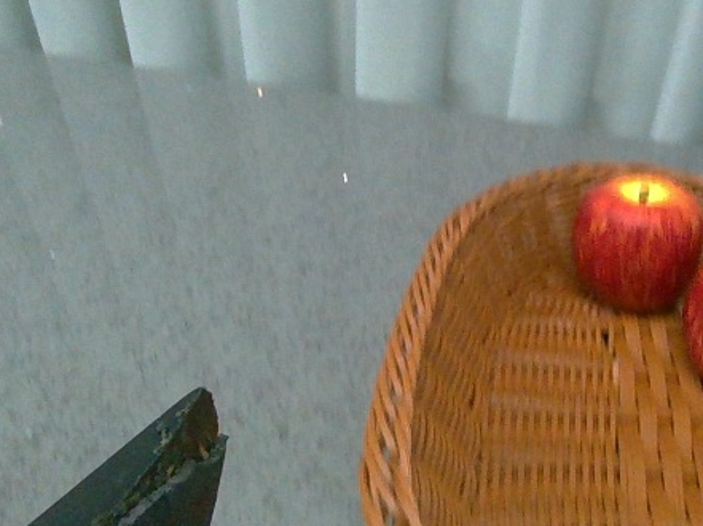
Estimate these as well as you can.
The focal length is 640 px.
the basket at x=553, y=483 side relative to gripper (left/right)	right
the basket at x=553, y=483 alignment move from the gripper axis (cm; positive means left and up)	(-5, -15)
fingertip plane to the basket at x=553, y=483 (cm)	11
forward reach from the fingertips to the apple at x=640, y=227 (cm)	21
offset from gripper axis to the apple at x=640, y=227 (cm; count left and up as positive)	(-11, -8)
